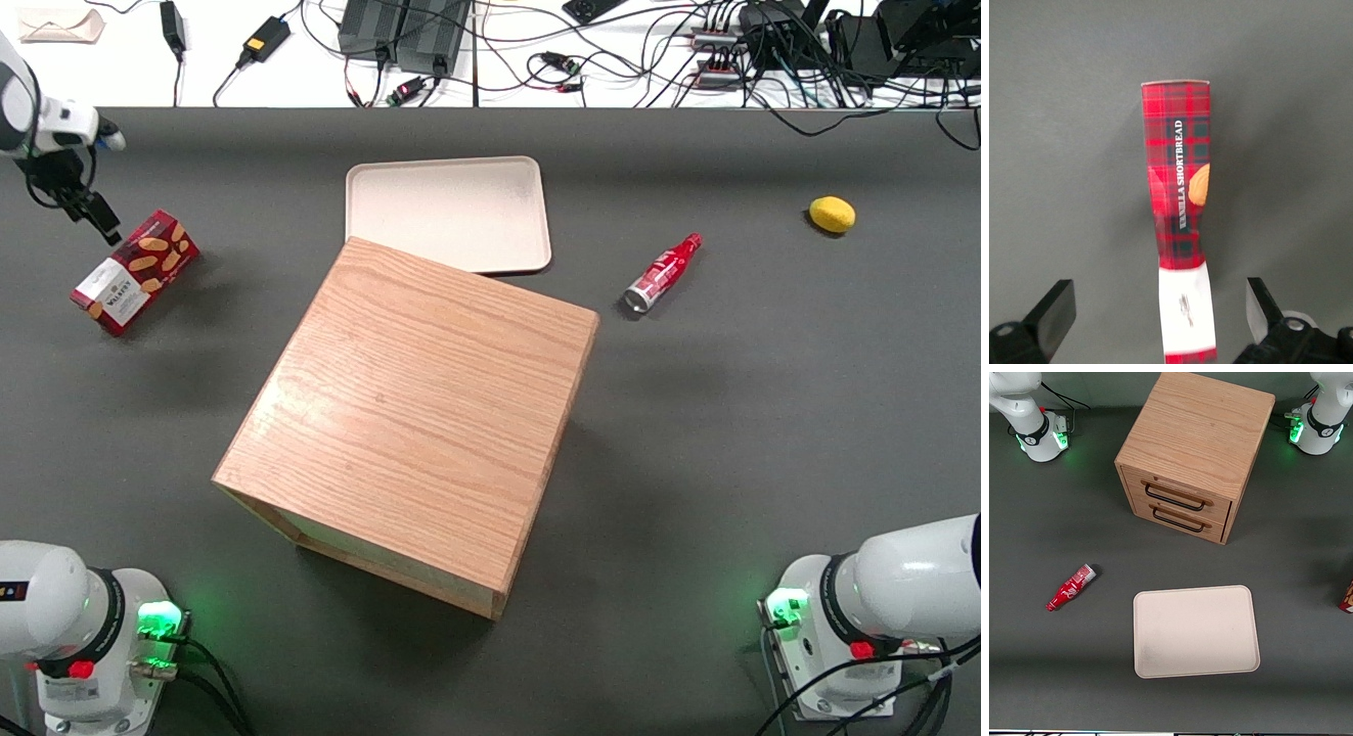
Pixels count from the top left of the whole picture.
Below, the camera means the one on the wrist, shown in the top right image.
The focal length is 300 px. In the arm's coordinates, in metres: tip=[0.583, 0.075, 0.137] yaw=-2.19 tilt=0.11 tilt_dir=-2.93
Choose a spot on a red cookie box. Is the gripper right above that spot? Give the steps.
Red cookie box: at (1182, 220)
Spot straight below the gripper: (1157, 245)
Gap right in the picture: about 0.017 m
Gap up in the picture: about 0.021 m
Picture right, in the arm's axes = (cos(yaw), sin(yaw)) = (cos(-2.19), sin(-2.19)) = (-0.580, -0.814)
Picture up, in the arm's axes = (-sin(yaw), cos(yaw)) = (0.814, -0.580)
Move = gap right * picture right + gap up * picture up = 0.017 * (-0.580, -0.814) + 0.021 * (0.814, -0.580) = (0.007, -0.026) m
Target = tip + move = (0.583, 0.075) + (0.007, -0.026) = (0.590, 0.049) m
Distance to move = sqrt(0.007^2 + (-0.026)^2) = 0.027 m
Lined up (within 0.02 m)? 0.027 >= 0.02, so no
